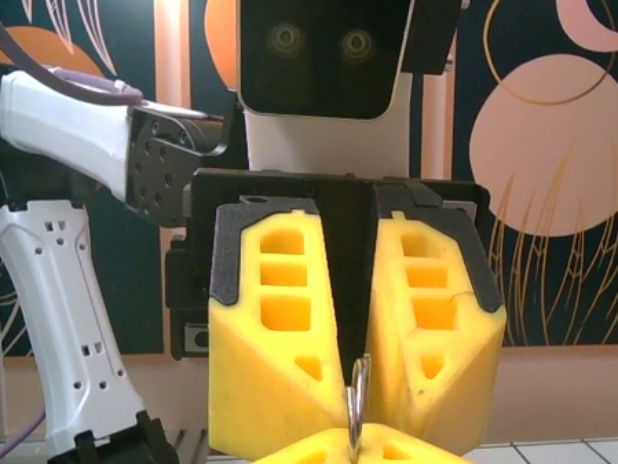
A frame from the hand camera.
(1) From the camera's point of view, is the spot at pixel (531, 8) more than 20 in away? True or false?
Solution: True.
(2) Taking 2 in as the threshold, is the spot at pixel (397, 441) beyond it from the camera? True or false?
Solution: True.
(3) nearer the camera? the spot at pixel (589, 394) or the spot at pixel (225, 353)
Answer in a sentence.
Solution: The spot at pixel (225, 353) sits closer.
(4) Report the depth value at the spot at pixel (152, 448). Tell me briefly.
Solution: Roughly 16.7 in from the viewpoint.
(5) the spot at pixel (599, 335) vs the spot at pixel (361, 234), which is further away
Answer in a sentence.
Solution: The spot at pixel (599, 335) sits farther back.
